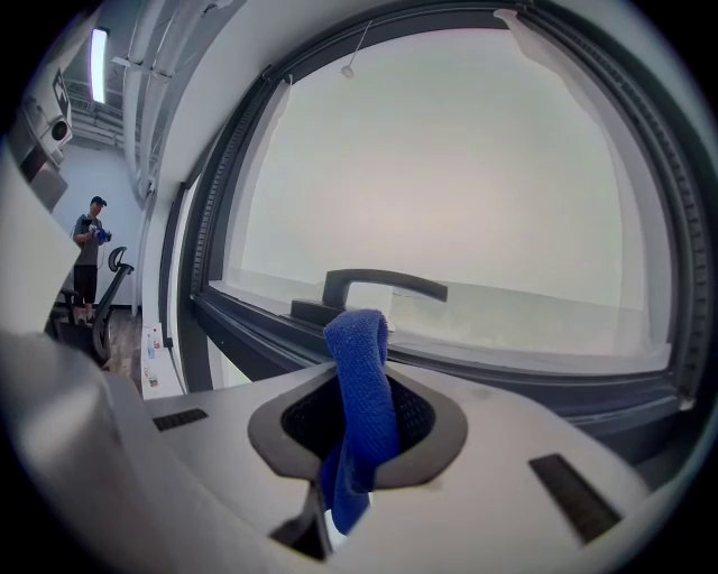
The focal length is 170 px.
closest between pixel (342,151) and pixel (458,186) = pixel (458,186)
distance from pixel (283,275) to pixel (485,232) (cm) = 28.3
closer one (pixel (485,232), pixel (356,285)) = pixel (485,232)
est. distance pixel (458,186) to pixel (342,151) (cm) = 18.2
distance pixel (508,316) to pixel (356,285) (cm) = 16.4
